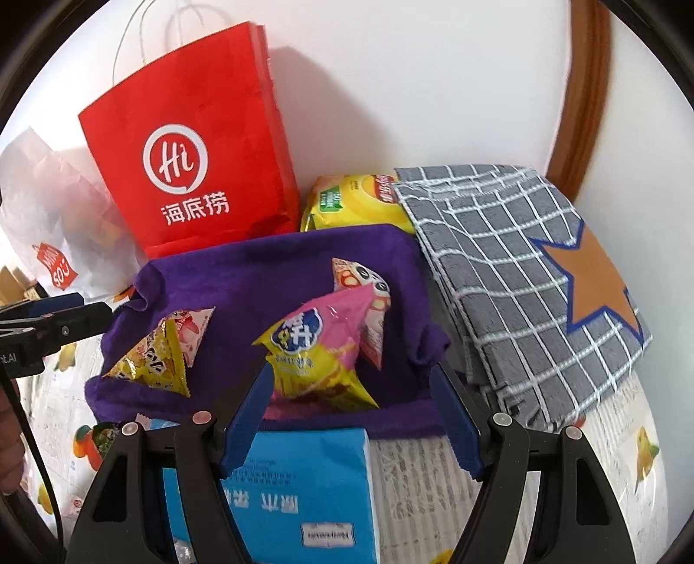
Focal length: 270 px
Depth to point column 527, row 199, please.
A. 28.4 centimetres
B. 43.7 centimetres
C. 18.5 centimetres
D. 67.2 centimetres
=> A
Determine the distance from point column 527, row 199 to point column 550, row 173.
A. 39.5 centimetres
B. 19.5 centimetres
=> B
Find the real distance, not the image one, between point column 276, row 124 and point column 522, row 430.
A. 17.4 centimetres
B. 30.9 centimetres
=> B
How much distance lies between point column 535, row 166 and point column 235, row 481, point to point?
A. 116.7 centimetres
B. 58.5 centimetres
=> B
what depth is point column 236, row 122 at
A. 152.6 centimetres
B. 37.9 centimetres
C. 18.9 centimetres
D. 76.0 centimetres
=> C
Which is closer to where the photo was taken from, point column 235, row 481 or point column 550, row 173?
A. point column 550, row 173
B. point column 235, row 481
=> B
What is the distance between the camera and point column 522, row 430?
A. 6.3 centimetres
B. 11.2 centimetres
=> A
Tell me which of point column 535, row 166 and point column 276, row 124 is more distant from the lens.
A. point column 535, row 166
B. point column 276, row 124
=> A
